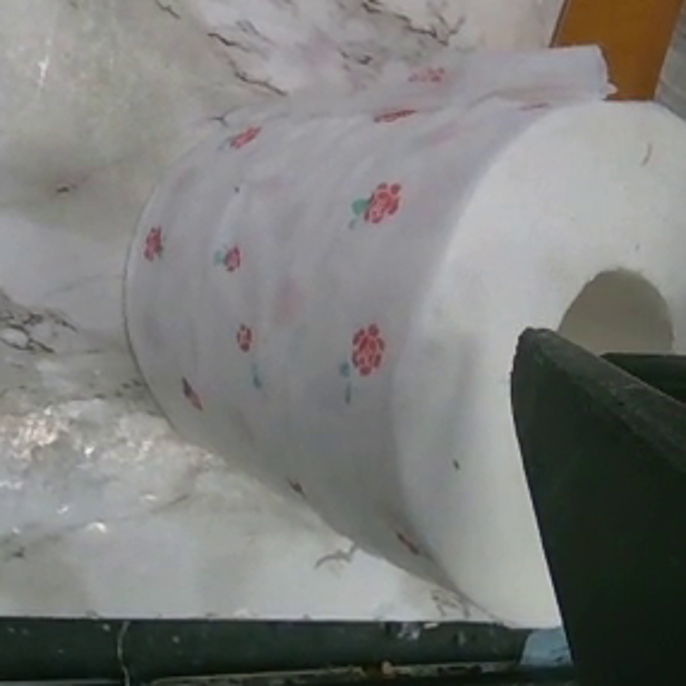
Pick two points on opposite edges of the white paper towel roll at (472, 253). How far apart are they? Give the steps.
True size ~ 10.4 cm
Edge pixels: (298, 495), (600, 77)
Apparent size = sqrt((600 - 298)**2 + (495 - 77)**2) = 516 px
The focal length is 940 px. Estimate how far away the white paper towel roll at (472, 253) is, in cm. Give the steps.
Depth = focal length * true size / apparent size = 940 * 10.4 / 516 = 18.9 cm
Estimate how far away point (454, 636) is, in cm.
34.2
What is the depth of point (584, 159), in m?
0.18
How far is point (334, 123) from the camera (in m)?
0.22
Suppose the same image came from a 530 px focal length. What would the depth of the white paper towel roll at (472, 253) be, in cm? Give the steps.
Depth = focal length * true size / apparent size = 530 * 10.4 / 516 = 10.7 cm
